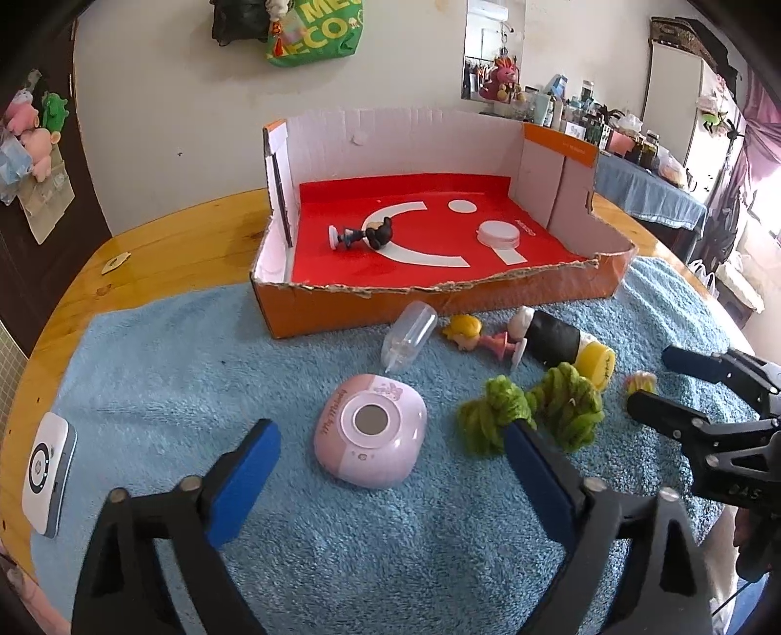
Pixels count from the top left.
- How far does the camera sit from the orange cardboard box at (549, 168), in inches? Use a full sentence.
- In this image, the depth of the orange cardboard box at (549, 168) is roughly 10.0 inches.
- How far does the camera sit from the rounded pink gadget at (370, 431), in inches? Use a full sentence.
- In this image, the depth of the rounded pink gadget at (370, 431) is roughly 4.6 inches.
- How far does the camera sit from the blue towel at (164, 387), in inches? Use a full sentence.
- In this image, the depth of the blue towel at (164, 387) is roughly 5.9 inches.
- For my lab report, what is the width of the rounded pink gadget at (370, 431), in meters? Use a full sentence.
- The rounded pink gadget at (370, 431) is approximately 0.044 meters in width.
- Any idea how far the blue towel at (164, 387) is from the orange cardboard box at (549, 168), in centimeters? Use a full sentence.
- The straight-line distance between the blue towel at (164, 387) and the orange cardboard box at (549, 168) is 39.8 centimeters.
